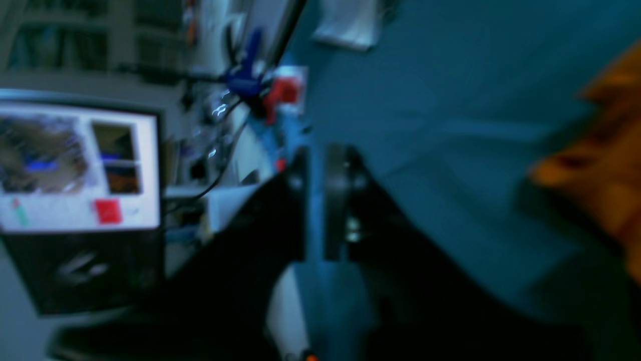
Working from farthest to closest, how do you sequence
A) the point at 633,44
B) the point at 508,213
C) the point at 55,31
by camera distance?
the point at 55,31 → the point at 508,213 → the point at 633,44

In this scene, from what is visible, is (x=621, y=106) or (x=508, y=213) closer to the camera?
(x=621, y=106)

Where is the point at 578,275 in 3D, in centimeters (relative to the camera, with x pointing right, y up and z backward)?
(13.2, -4.8, -14.0)

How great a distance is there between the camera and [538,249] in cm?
15.5

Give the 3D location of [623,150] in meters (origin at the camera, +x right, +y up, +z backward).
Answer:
(0.135, 0.015, -0.121)

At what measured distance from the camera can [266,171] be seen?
23.51 inches

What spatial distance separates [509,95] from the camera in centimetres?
16.3

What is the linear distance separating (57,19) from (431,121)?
16.270 ft

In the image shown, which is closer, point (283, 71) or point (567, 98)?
point (567, 98)

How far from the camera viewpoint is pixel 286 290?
1.692 feet

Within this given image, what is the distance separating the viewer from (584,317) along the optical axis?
138mm

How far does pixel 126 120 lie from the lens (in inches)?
23.94

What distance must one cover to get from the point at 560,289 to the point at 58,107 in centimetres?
81.8

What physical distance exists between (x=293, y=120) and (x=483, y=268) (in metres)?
0.352

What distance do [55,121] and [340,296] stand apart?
680 mm

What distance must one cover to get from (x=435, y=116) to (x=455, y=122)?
1.8cm

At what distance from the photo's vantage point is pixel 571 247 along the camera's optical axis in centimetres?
14.2

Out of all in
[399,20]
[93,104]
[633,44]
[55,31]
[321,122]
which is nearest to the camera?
[633,44]

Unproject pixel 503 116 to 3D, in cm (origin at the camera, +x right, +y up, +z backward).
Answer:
(10.9, 4.1, -16.7)

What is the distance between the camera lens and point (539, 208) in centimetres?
15.3

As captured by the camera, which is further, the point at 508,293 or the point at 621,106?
the point at 508,293

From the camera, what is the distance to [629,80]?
117mm

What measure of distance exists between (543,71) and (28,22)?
5.072 metres
